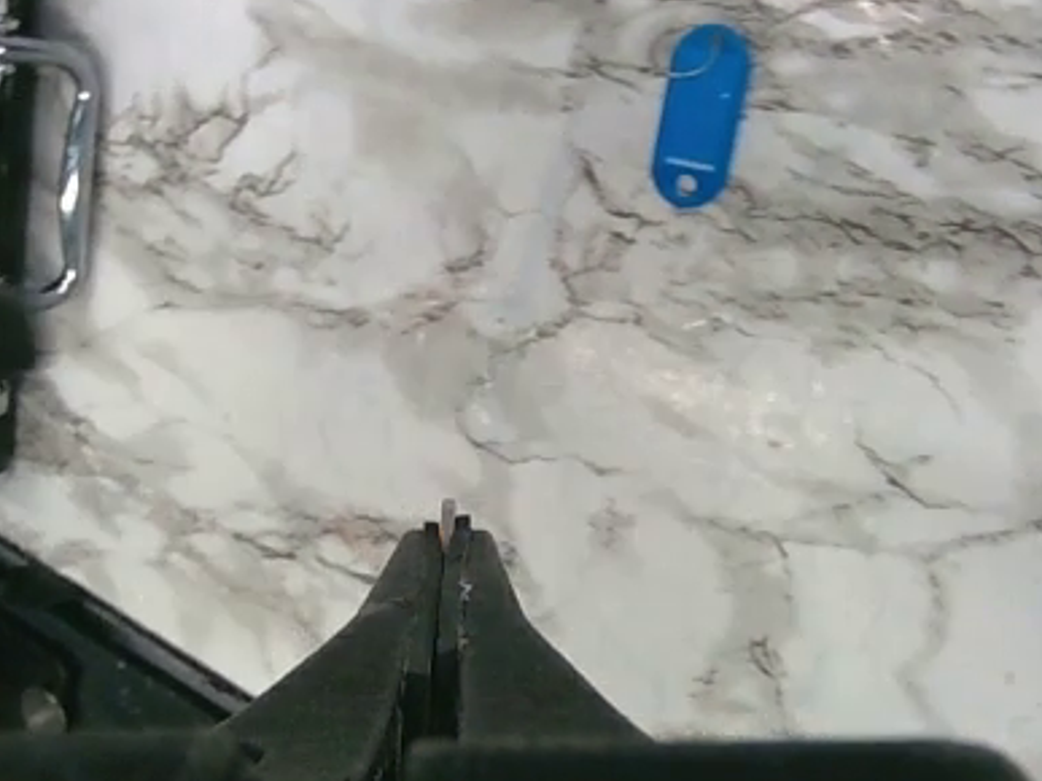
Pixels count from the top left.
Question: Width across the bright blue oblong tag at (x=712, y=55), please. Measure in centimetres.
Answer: Looks like 2.1 centimetres.

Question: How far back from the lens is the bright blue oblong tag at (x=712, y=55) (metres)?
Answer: It's roughly 0.284 metres from the lens.

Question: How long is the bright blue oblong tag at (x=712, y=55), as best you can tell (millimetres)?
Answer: I'd put the bright blue oblong tag at (x=712, y=55) at 49 millimetres.

